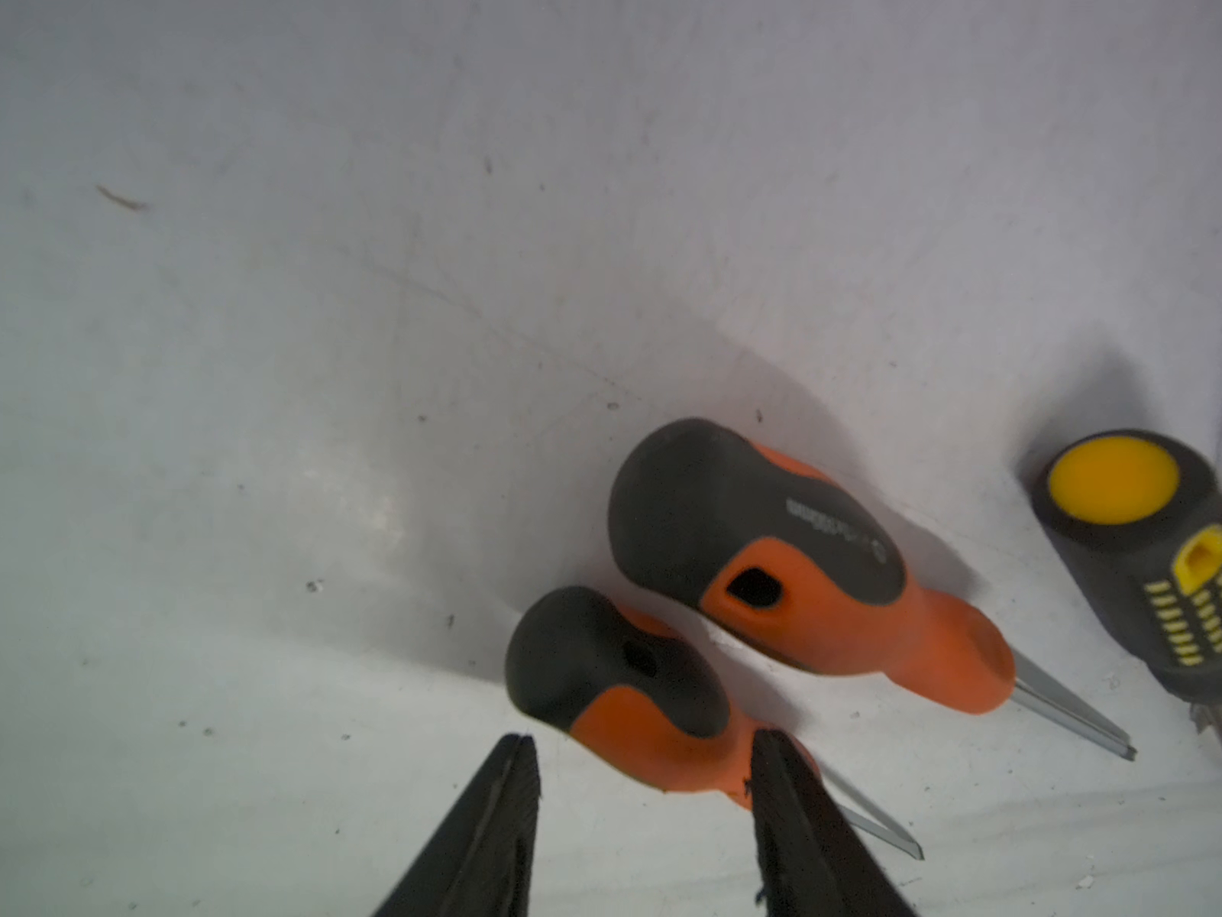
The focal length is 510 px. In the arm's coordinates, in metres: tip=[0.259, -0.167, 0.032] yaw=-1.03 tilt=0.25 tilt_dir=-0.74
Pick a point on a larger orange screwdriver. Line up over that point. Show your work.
Larger orange screwdriver: pixel (784, 570)
Going straight down, the gripper lands at: (630, 751)
Offset right in the picture ≈ 0.020 m
Offset up in the picture ≈ 0.041 m
Picture right, in the arm's axes = (cos(yaw), sin(yaw)) = (cos(-1.03), sin(-1.03)) = (0.515, -0.857)
Picture up, in the arm's axes = (-sin(yaw), cos(yaw)) = (0.857, 0.515)
Move = offset right × picture right + offset up × picture up = 0.020 × (0.515, -0.857) + 0.041 × (0.857, 0.515) = (0.045, 0.004) m
Target = tip + move = (0.259, -0.167) + (0.045, 0.004) = (0.304, -0.163) m
Length of the move = √(0.045² + 0.004²) = 0.045 m
Lined up already (within 0.02 m)? 0.045 ≥ 0.02, so no
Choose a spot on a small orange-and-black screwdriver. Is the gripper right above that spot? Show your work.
Small orange-and-black screwdriver: pixel (633, 700)
Going straight down, the gripper lands at: (630, 751)
Offset right in the picture ≈ -0.001 m
Offset up in the picture ≈ 0.017 m
Picture right, in the arm's axes = (cos(yaw), sin(yaw)) = (cos(-1.03), sin(-1.03)) = (0.515, -0.857)
Picture up, in the arm's axes = (-sin(yaw), cos(yaw)) = (0.857, 0.515)
Move = offset right × picture right + offset up × picture up = -0.001 × (0.515, -0.857) + 0.017 × (0.857, 0.515) = (0.014, 0.010) m
Target = tip + move = (0.259, -0.167) + (0.014, 0.010) = (0.273, -0.157) m
Length of the move = √(0.014² + 0.010²) = 0.017 m
Lined up (within 0.02 m)? 0.017 < 0.02, so yes
